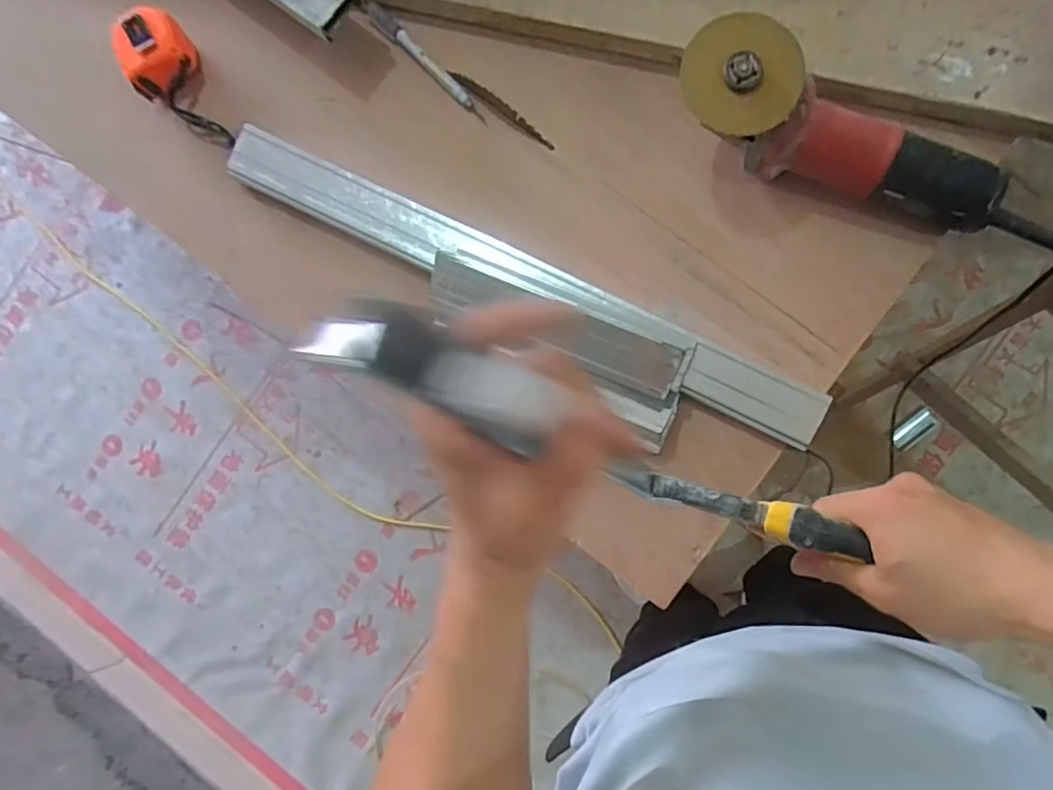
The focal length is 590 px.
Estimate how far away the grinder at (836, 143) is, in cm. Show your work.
Edges: (692, 37), (983, 228)
Physical size ≈ 29.1 cm
Size in pixels = √((983 - 692)² + (228 - 37)²) = 348 px
Distance from the camera = focal length · physical size / size in pixels = 590 · 29.1 / 348 = 49.3 cm
